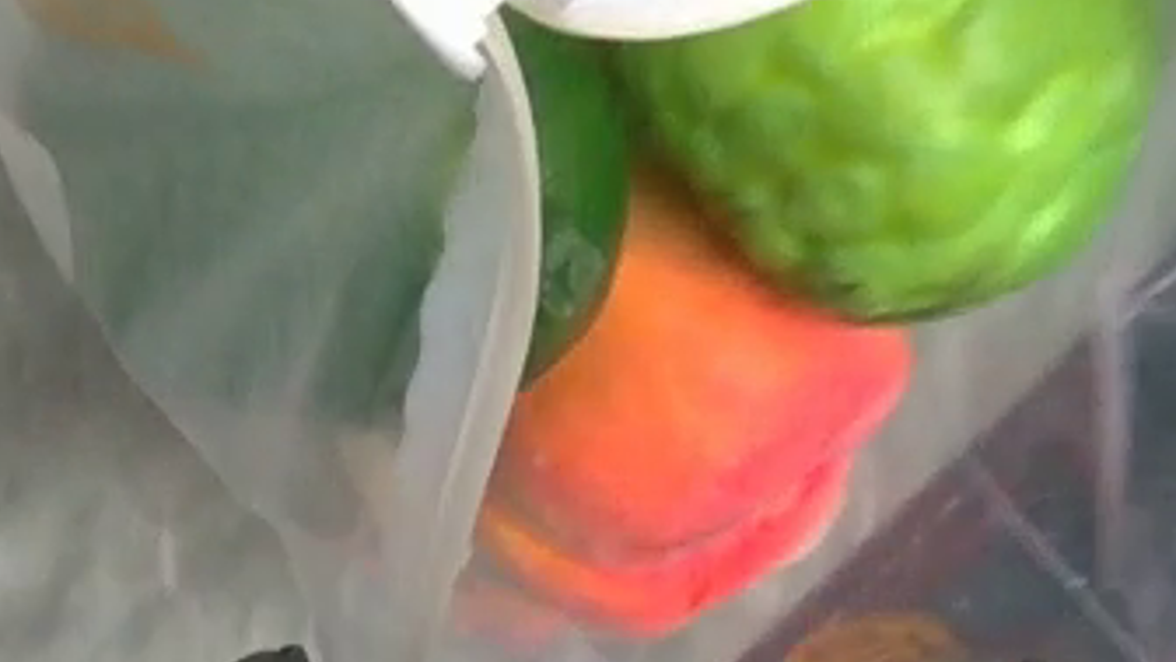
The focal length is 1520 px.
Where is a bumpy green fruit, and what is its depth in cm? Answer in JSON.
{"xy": [897, 127], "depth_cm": 17.1}
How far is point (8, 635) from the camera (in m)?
0.25
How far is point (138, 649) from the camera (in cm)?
26.9
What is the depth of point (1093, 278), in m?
0.21
